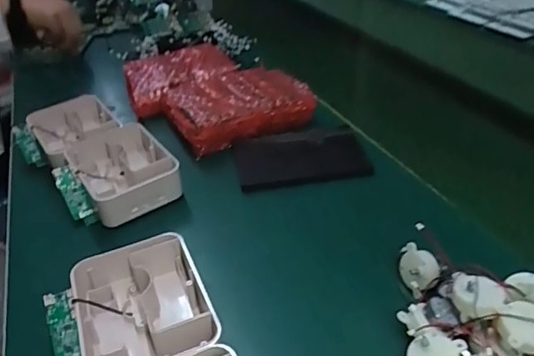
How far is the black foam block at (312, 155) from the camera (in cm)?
57.1
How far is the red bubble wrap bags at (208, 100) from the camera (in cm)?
71.1
